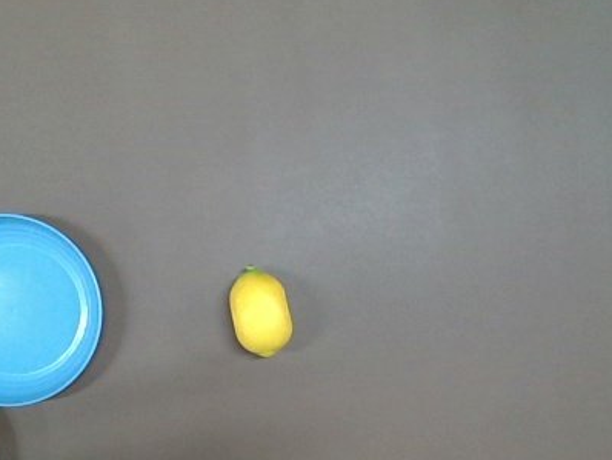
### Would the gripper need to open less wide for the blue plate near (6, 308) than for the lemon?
no

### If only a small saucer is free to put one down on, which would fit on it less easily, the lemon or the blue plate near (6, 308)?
the blue plate

